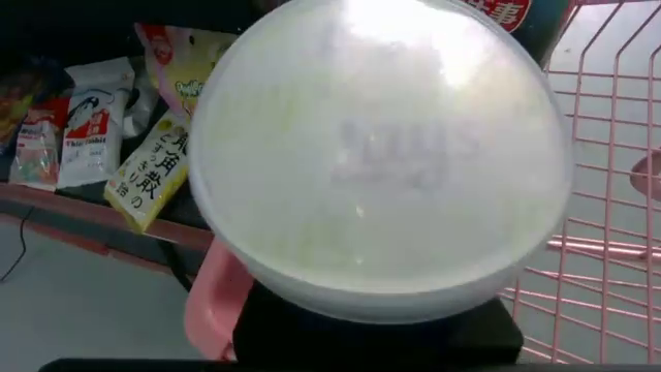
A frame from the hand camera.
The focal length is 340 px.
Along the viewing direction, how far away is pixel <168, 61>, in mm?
Approx. 322 mm
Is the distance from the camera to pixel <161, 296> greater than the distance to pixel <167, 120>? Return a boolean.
True
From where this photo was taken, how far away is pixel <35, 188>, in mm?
Approx. 567 mm
